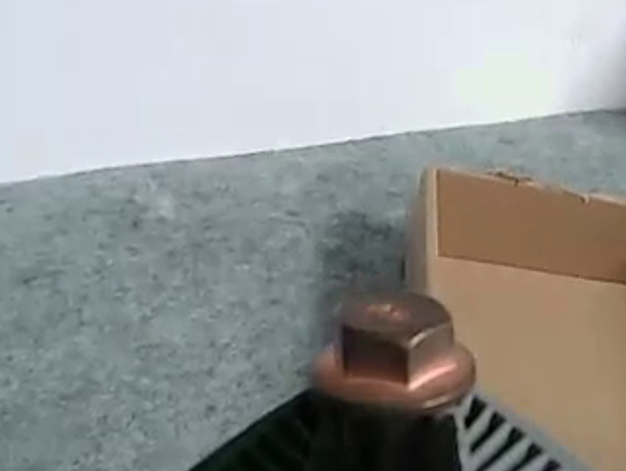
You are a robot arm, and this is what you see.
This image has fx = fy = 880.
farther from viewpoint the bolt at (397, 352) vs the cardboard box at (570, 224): the cardboard box
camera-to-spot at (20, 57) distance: 15in
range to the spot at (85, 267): 15in
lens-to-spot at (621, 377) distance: 15in
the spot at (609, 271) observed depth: 16in
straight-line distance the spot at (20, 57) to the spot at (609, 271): 11in
